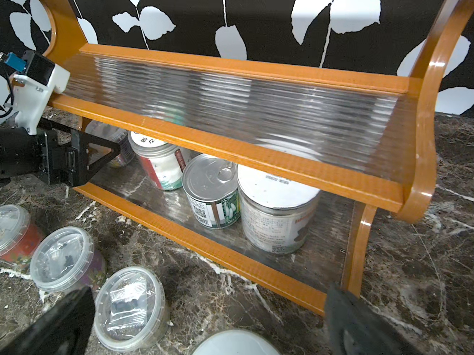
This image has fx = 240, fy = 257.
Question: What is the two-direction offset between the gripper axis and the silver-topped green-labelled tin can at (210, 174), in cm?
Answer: 0.3 cm right / 6.2 cm down

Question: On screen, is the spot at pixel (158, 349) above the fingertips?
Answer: no

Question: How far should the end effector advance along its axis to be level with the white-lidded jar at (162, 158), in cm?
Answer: around 23.2 cm

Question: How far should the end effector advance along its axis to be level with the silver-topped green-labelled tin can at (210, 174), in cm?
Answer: around 20.3 cm

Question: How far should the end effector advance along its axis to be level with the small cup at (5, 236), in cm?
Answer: around 17.3 cm

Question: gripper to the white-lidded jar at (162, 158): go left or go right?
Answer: left

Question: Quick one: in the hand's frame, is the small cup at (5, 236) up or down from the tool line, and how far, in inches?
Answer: 5.2 in down

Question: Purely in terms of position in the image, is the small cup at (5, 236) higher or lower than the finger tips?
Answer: higher

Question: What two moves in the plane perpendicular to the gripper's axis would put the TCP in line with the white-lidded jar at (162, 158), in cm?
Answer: 6.1 cm left / 5.4 cm down

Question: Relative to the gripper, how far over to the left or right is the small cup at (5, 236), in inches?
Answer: 10.3 in left

